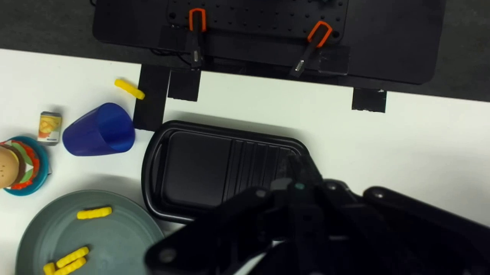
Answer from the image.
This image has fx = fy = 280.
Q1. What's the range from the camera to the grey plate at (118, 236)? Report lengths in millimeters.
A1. 453 millimeters

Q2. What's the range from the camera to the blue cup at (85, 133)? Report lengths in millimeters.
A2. 401 millimeters

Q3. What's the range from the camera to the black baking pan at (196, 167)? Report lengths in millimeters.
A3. 442 millimeters

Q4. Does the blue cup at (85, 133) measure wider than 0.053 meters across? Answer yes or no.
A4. Yes

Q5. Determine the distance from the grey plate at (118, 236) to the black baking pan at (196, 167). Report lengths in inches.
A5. 6.7 inches

